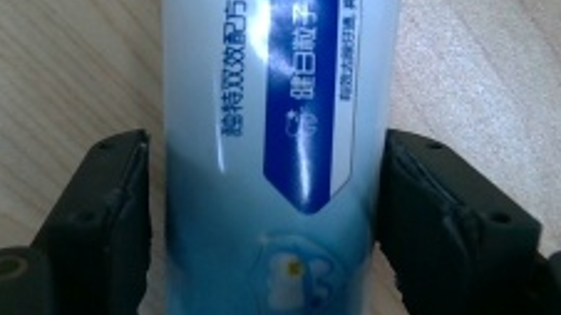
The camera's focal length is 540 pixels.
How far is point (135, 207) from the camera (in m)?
0.081
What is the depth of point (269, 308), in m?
0.078
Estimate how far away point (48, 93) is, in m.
0.119
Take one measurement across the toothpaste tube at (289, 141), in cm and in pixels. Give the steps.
Real size ≈ 3.2 cm
Edge pixels: (167, 141), (381, 141)
Size in pixels = 381 - 167 = 214 px
